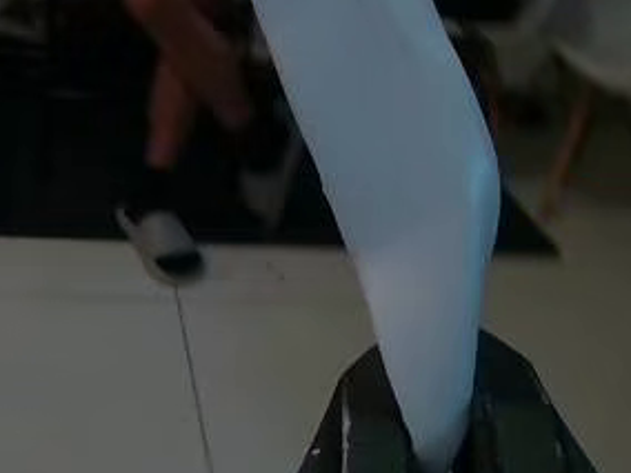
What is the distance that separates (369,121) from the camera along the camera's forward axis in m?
0.089

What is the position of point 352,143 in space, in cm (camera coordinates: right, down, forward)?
(0.4, -0.9, 8.9)

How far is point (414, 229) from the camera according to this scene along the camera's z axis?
0.280 feet

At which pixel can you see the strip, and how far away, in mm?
[367,45], 91 mm

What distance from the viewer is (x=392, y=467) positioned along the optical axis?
0.251ft

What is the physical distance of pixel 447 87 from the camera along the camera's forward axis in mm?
88

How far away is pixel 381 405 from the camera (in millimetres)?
83

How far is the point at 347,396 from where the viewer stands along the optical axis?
0.275ft

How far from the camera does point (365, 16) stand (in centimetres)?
9.1

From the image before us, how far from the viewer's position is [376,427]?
8.0 centimetres
